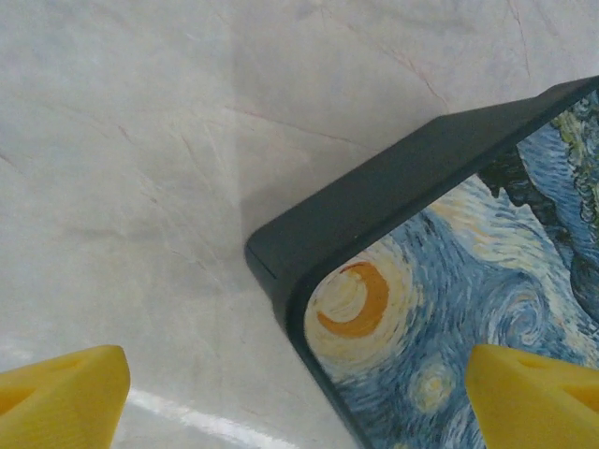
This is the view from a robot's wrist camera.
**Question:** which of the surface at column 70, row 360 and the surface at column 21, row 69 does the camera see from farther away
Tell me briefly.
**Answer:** My answer is the surface at column 21, row 69.

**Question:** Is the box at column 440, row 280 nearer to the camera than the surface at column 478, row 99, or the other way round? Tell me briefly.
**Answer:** The box at column 440, row 280 is nearer the lens.

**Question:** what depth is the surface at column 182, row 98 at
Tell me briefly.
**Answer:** The camera is 142 mm from the surface at column 182, row 98.

